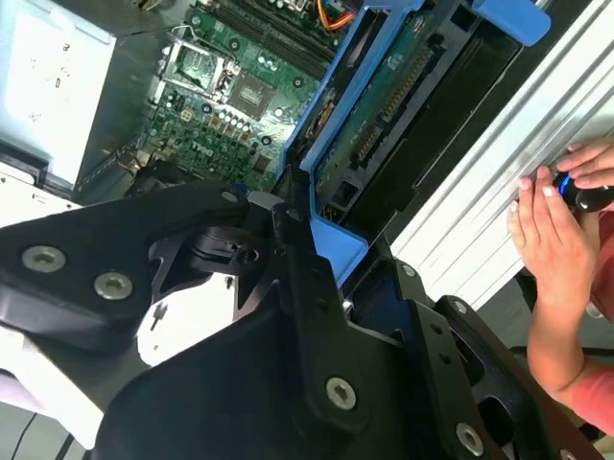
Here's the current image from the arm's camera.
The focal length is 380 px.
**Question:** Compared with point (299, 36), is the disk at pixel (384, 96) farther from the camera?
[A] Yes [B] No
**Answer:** [B]

